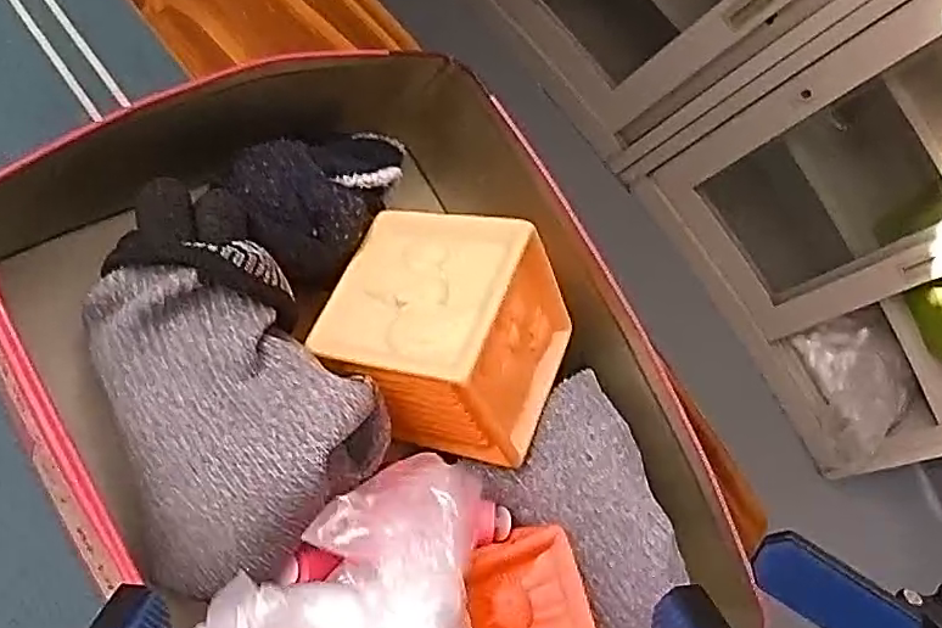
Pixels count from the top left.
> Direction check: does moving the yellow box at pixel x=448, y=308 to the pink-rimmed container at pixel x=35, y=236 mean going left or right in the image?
left
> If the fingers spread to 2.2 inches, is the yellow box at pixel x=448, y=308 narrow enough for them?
Nope
